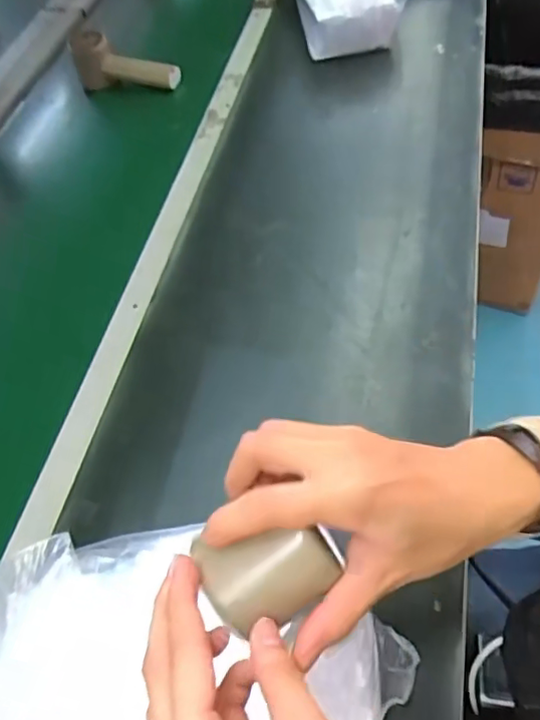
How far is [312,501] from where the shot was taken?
257mm

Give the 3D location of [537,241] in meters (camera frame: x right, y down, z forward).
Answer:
(0.555, -0.247, 1.198)

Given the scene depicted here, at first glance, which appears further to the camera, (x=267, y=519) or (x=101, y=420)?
(x=101, y=420)

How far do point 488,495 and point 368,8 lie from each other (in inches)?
26.05

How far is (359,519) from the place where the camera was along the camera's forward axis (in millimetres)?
258

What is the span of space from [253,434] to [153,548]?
186 millimetres

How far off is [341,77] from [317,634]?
69.3 centimetres

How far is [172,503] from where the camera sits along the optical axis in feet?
1.513

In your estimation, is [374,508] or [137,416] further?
[137,416]

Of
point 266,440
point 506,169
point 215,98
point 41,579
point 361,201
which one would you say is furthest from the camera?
point 506,169

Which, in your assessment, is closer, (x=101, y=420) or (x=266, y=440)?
(x=266, y=440)

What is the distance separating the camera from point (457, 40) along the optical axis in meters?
0.763

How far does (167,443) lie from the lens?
1.597 feet

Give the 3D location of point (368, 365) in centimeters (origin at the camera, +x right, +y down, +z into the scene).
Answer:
(8.5, 0.5, 49.7)

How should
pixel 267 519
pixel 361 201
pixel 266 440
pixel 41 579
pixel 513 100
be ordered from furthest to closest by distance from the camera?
pixel 513 100
pixel 361 201
pixel 41 579
pixel 266 440
pixel 267 519

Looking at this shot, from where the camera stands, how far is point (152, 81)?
775 millimetres

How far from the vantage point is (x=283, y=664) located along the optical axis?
238 mm

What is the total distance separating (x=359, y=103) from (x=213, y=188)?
23.3 centimetres

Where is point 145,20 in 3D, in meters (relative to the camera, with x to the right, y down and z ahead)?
(-0.329, -0.895, 1.521)

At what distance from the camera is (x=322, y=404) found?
19.16 inches

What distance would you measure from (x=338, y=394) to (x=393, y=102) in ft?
1.369

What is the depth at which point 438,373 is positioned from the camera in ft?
1.601

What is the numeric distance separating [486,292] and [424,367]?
928 mm
